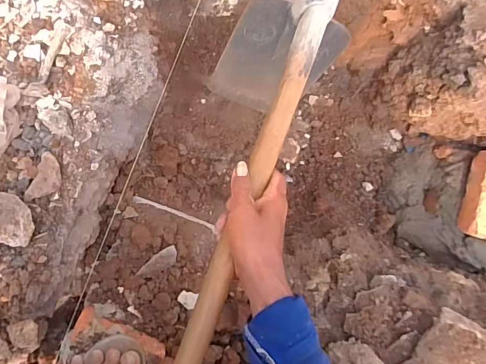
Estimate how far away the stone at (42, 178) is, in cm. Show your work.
Endpoints: (49, 151), (26, 201)
True size: about 8.4 cm
Size in pixels = sqrt((49 - 26)^2 + (201 - 151)^2) = 55 px
Focal length: about 390 px
Distance from the camera = focal length * true size / size in pixels = 390 * 8.4 / 55 = 59.6 cm
